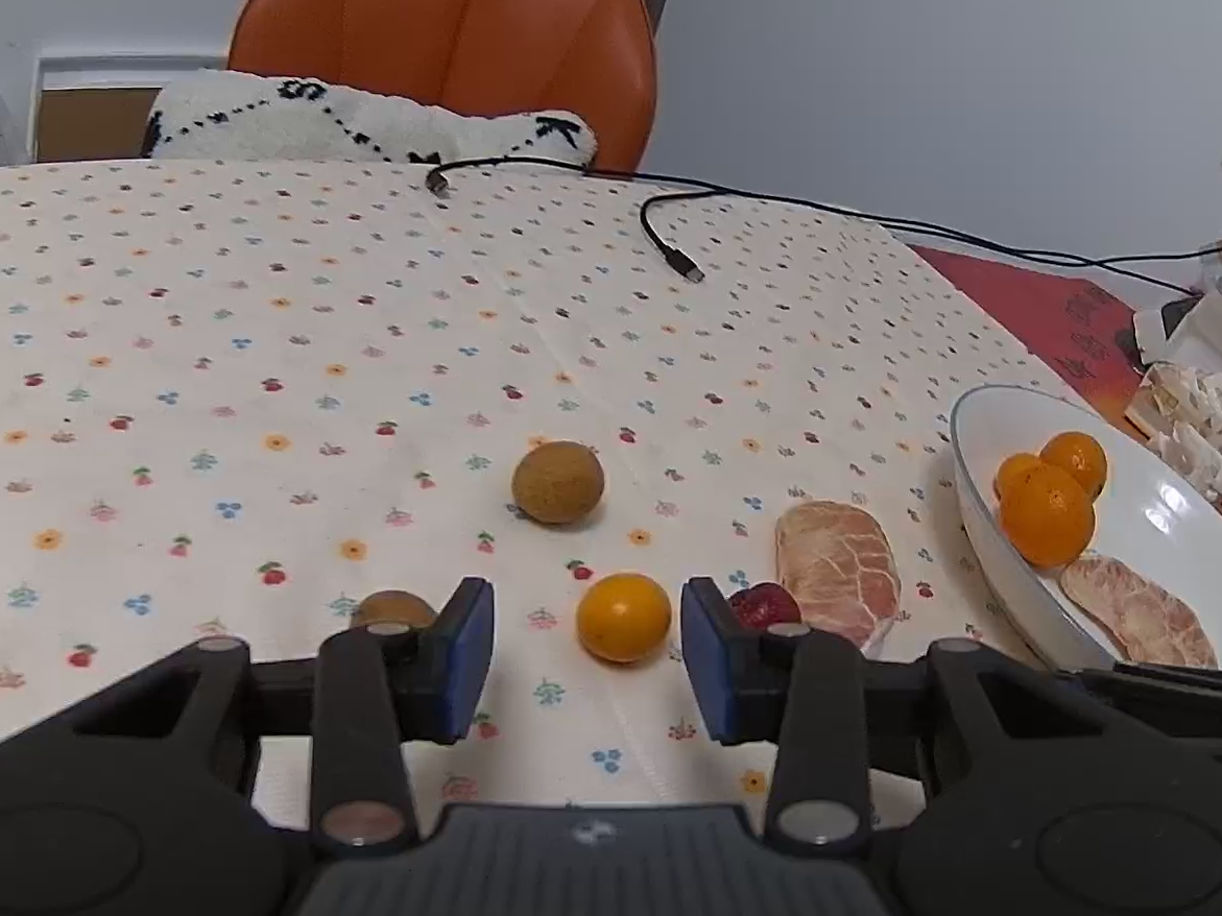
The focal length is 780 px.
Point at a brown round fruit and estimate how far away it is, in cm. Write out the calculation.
Pixel: (555, 480)
Endpoints: (511, 483), (603, 483)
Size in pixels = 603 - 511 = 92 px
Physical size: about 2.8 cm
Depth = focal length * physical size / size in pixels = 780 * 2.8 / 92 = 23.7 cm
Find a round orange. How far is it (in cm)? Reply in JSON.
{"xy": [1048, 517], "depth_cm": 26.3}
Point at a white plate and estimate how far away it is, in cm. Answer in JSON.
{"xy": [1158, 523], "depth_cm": 31.9}
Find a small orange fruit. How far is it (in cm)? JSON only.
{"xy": [1082, 447], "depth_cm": 30.6}
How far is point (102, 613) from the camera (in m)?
0.163
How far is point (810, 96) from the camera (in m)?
1.305
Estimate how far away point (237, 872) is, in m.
0.050
